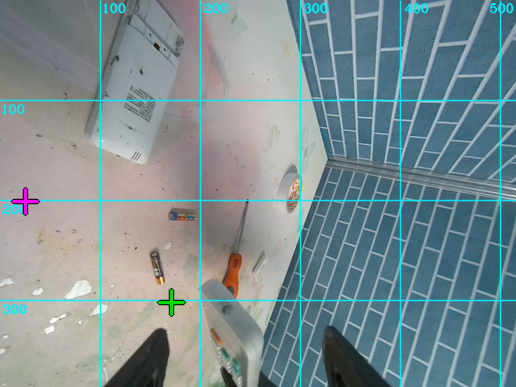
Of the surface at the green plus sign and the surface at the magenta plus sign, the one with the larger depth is the surface at the green plus sign.
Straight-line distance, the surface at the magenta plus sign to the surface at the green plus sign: two hundred fourteen millimetres.
